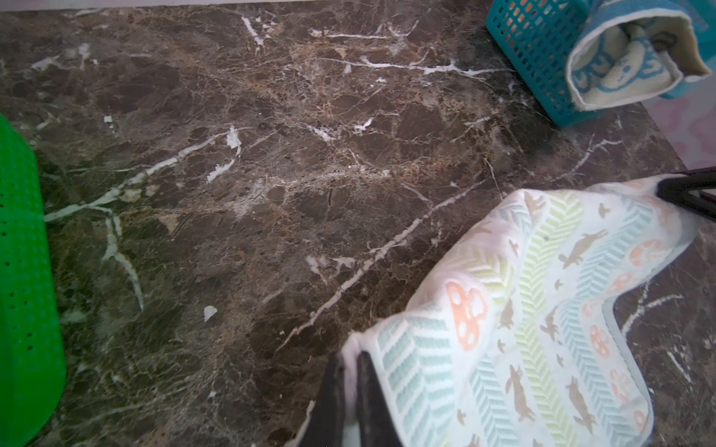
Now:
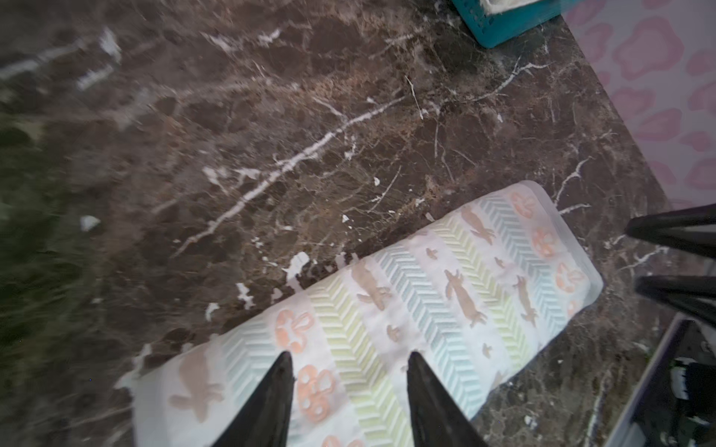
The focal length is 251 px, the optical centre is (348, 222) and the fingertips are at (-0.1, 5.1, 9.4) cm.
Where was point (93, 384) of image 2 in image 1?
out of view
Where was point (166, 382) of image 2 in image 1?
out of view
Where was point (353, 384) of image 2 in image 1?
out of view
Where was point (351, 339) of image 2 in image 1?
out of view
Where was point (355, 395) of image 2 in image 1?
out of view
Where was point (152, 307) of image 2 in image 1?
[259, 404]
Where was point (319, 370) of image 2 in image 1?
out of view
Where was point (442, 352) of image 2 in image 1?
out of view
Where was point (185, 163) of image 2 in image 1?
[291, 252]
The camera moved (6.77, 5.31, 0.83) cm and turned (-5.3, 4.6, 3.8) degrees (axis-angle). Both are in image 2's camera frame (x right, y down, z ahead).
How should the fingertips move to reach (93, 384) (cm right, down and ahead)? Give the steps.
Match in image 1: out of view, so can't triangulate
Estimated depth ≈ 16.0 cm
Right of the camera ≈ -16.3 cm
Down from the camera ≈ 9.7 cm
From the fingertips = (right, down, depth) − fingertips = (-16.3, 9.7, 16.0) − (-0.1, 5.1, 9.4) = (-16.2, 4.6, 6.6) cm
Would closing now pinch that exact spot? no
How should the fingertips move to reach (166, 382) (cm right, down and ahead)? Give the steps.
Match in image 1: out of view, so can't triangulate
Estimated depth ≈ 14.7 cm
Right of the camera ≈ -10.6 cm
Down from the camera ≈ 8.8 cm
From the fingertips = (right, down, depth) − fingertips = (-10.6, 8.8, 14.7) − (-0.1, 5.1, 9.4) = (-10.5, 3.7, 5.3) cm
Would closing now pinch that exact spot? no
